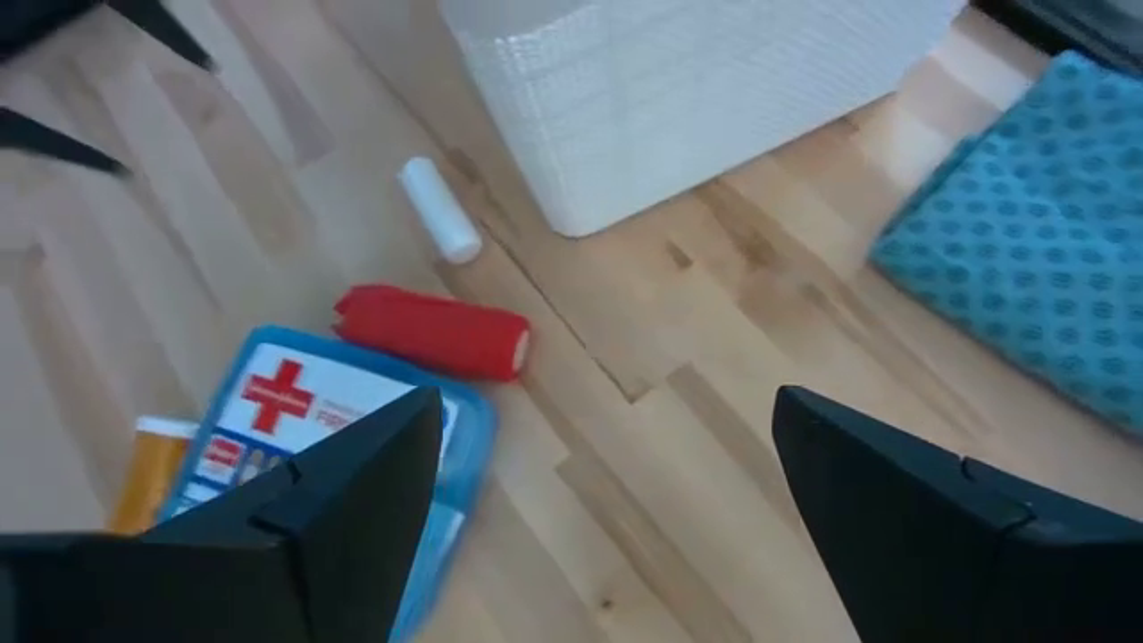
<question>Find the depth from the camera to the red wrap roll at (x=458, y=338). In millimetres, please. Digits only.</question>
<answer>333</answer>
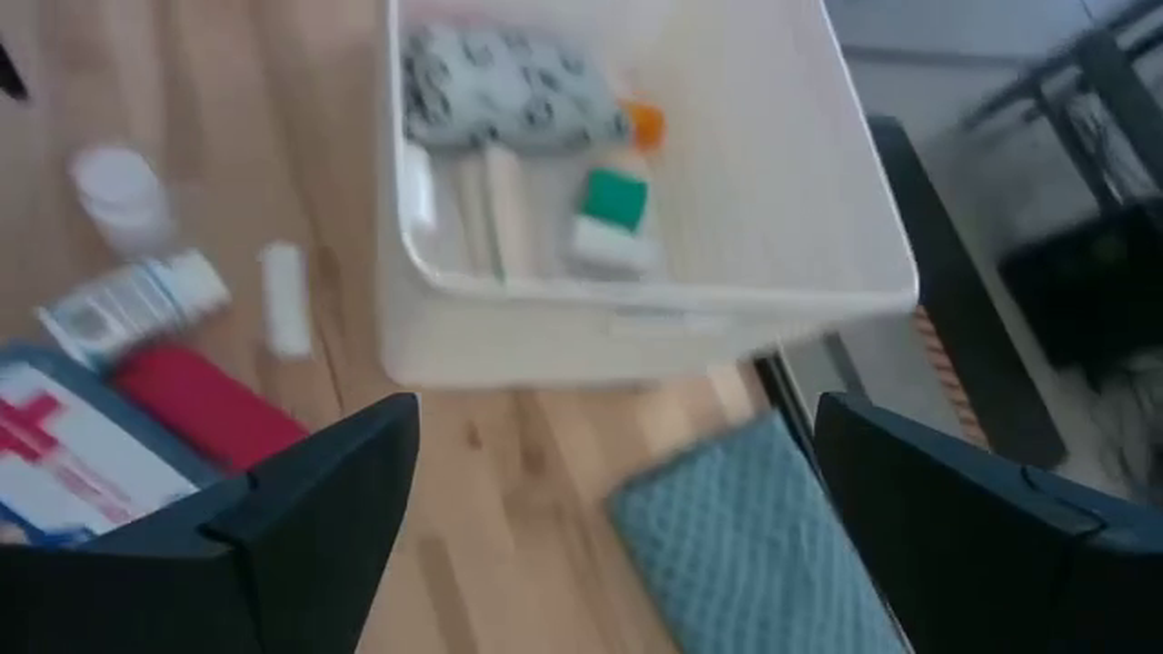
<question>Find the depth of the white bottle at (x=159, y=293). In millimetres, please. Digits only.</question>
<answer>340</answer>
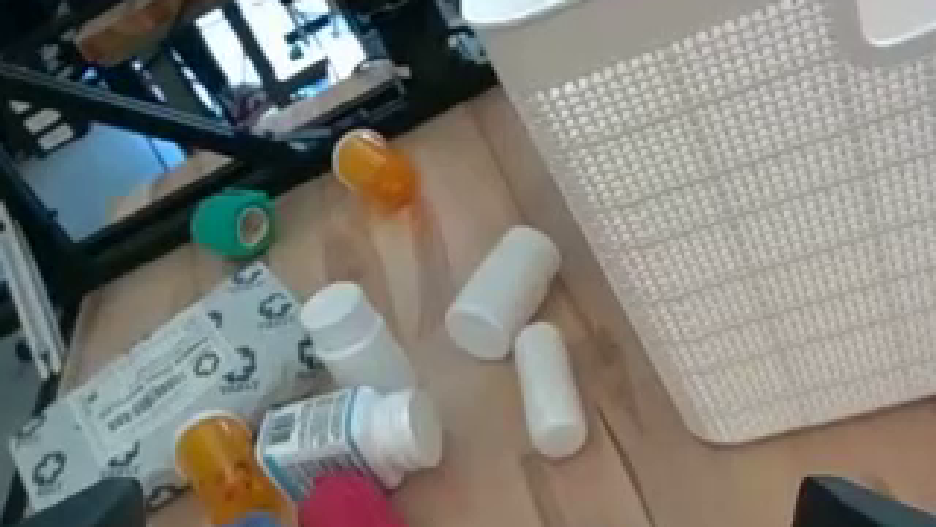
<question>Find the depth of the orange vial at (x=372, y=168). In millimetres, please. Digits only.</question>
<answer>680</answer>
